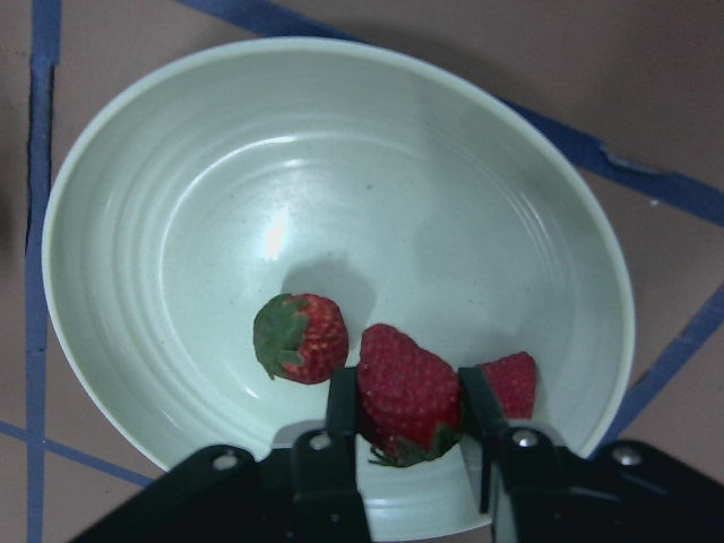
The forward offset of the plate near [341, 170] from the gripper's fingertips along the approach axis is 19 mm.
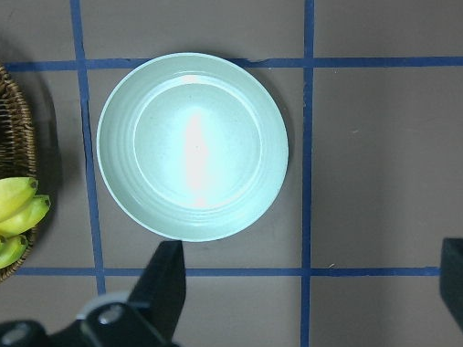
The forward offset of the plate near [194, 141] from the gripper's fingertips along the approach axis is 293 mm.
